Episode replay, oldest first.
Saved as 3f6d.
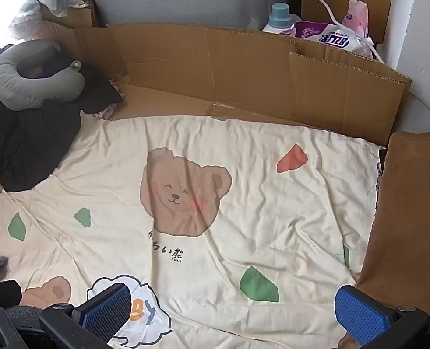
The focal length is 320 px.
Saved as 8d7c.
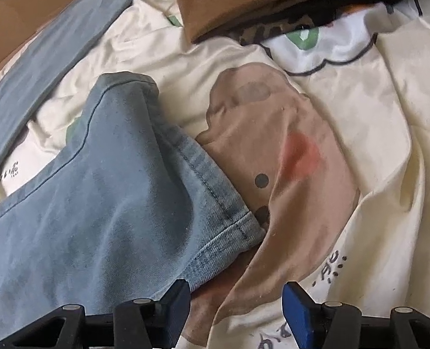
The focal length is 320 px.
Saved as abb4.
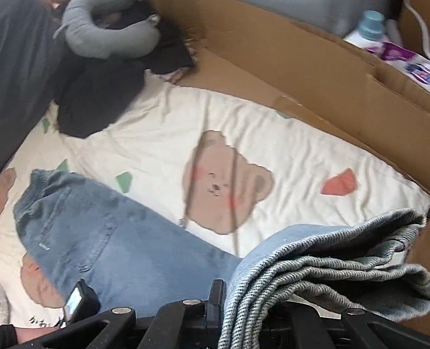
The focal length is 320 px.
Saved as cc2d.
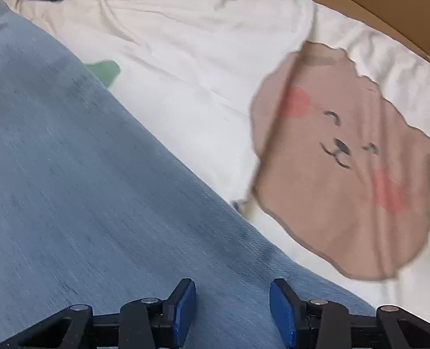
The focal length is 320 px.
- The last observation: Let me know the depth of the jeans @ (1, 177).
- Around 6.7 inches
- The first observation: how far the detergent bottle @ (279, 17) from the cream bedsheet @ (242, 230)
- Around 19.3 inches
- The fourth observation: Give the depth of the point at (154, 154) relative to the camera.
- Around 7.2 inches
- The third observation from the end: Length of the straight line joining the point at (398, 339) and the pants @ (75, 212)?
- Around 11.9 inches
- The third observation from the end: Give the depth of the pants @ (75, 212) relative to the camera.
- Around 12.0 inches
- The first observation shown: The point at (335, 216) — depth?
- Around 23.2 inches
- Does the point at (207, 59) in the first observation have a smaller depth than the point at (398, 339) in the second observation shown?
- No
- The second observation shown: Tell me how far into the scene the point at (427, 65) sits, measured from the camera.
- Around 8.2 inches
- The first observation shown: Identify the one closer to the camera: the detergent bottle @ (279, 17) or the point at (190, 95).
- The detergent bottle @ (279, 17)
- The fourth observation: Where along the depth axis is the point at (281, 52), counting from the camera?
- Around 11.4 inches
